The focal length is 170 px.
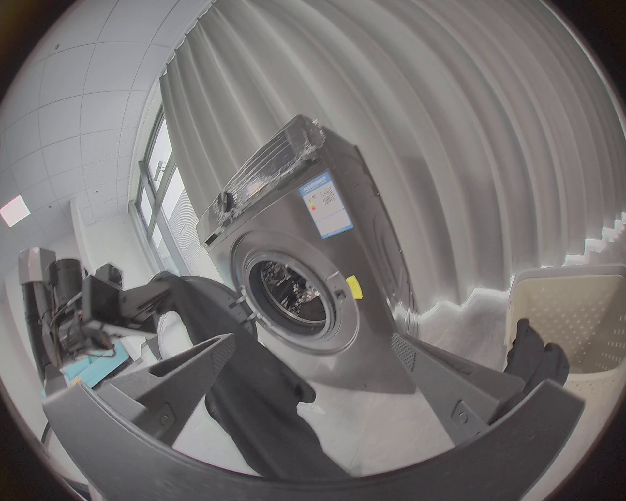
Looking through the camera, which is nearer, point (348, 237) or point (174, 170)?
point (348, 237)

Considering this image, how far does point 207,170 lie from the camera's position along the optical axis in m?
0.980

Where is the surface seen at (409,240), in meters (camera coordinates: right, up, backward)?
(0.402, 0.042, -0.649)

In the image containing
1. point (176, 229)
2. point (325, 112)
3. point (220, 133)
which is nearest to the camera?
point (325, 112)

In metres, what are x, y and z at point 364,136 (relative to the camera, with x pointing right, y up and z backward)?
(0.198, 0.445, -0.572)

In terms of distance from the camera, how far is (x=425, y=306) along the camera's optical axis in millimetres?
702

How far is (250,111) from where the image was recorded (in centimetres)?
73.7

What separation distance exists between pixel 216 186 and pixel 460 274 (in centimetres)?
145.9

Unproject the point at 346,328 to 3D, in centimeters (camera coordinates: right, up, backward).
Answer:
(8.5, -20.4, -41.3)

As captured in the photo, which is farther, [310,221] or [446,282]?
[446,282]

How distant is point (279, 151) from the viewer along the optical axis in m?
0.298

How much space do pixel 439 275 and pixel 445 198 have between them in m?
0.352

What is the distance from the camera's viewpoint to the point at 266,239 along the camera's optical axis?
0.418 meters

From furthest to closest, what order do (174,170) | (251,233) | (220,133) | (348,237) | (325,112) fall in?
(174,170)
(220,133)
(325,112)
(251,233)
(348,237)

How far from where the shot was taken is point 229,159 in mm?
884

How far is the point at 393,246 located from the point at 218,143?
1.131 meters

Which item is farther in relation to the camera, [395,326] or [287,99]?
[287,99]

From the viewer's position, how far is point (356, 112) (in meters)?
0.555

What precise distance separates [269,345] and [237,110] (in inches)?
49.80

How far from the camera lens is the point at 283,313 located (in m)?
0.621

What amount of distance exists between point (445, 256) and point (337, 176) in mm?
635

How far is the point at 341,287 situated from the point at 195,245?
2.304 m

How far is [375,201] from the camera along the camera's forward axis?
0.517 meters
